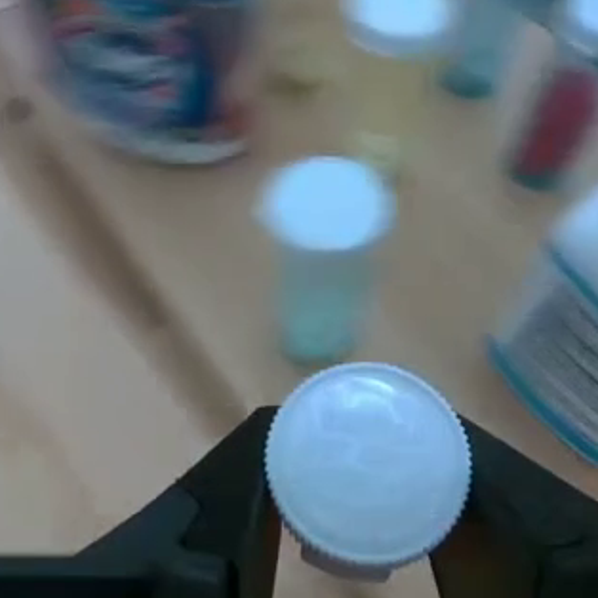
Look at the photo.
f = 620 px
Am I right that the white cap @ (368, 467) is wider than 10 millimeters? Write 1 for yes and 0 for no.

1

